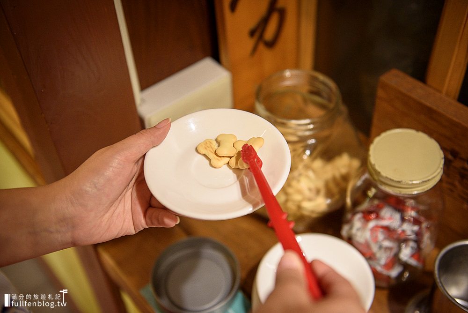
Q: Tell me the distance between the camera and the red plastic tongs near (278, 217).
[A] 56.4 centimetres
[B] 95.3 centimetres
A: A
Q: From where the camera sits, does the clear glass jar near (311, 141) lie nearer than the small cookie near (238, 148)?
[A] Yes
[B] No
A: B
Q: Judge whether the point at (243, 239) lies more than 100 centimetres away from the camera.
[A] No
[B] Yes
A: A
Q: Quick one: the point at (452, 202) or the point at (164, 165), which is farther out from the camera?
[A] the point at (452, 202)
[B] the point at (164, 165)
A: A
